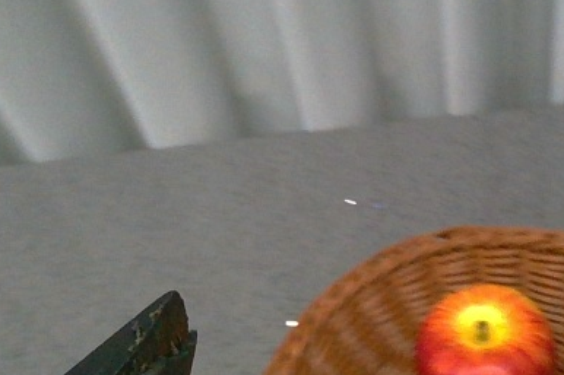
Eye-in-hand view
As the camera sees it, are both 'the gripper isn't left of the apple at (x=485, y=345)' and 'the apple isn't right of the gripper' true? no
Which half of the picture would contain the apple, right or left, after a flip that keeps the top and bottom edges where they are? left
